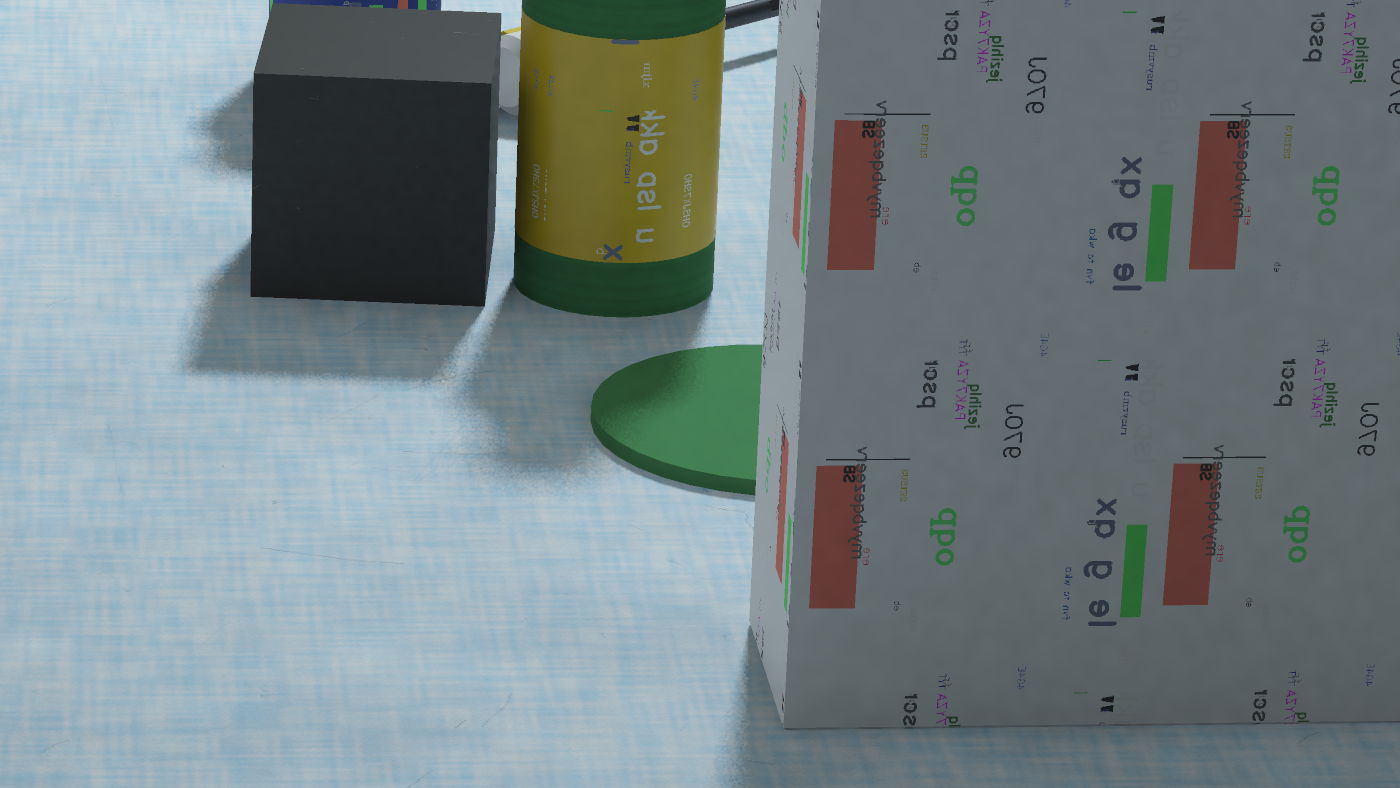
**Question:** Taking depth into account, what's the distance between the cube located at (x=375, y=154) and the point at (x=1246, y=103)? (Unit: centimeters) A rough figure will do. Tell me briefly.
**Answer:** The distance is about 33 centimetres.

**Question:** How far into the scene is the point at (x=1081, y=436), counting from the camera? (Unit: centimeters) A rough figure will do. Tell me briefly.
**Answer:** The depth is 119 centimetres.

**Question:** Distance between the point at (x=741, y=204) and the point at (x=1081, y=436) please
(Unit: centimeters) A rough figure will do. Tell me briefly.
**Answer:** I get 35 centimetres.

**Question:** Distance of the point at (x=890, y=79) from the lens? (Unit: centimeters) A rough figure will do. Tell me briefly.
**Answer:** I'd estimate 116 centimetres.

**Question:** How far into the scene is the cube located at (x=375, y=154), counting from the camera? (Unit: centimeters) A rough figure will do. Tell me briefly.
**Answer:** It's roughly 144 centimetres from the lens.

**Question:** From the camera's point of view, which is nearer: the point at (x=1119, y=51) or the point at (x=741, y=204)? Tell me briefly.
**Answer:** The point at (x=1119, y=51), it seems.

